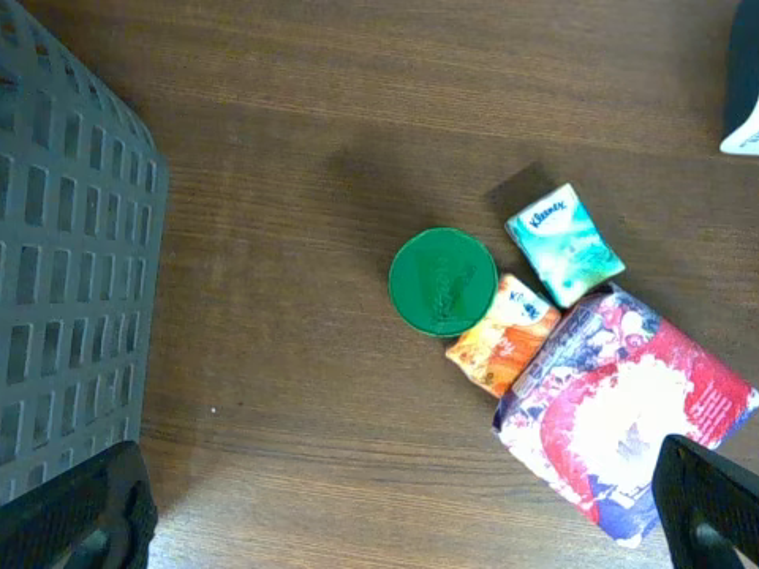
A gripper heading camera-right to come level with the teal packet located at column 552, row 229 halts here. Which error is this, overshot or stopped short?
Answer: stopped short
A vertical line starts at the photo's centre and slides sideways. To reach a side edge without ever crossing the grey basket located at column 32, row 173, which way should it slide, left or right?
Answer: right
